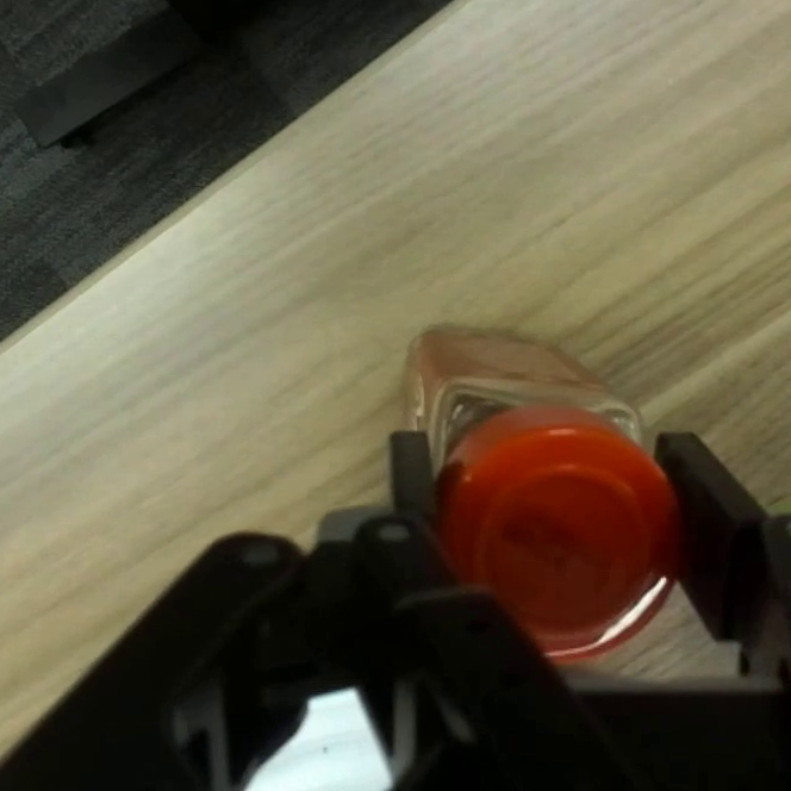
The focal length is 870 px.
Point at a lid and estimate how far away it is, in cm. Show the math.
Position in the image: (560, 521)
Opposite edges: (465, 436), (657, 607)
Span in pixels = √((657 - 465)² + (607 - 436)²) = 257 px
True span ≈ 4.5 cm
Distance = focal length × true span / span in pixels = 870 × 4.5 / 257 = 15.2 cm
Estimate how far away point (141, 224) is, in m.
1.250
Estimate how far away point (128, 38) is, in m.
1.150
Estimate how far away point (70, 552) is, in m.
0.257
